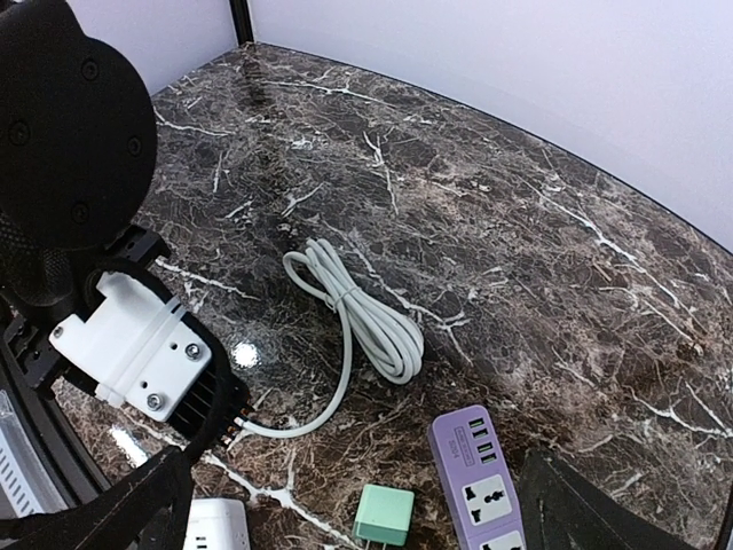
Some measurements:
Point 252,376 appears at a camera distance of 35.1 centimetres.
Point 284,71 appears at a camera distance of 67.7 centimetres.
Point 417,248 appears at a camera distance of 43.0 centimetres.
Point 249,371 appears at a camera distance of 35.3 centimetres.
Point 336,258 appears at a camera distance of 38.1 centimetres.
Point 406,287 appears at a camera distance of 40.1 centimetres.
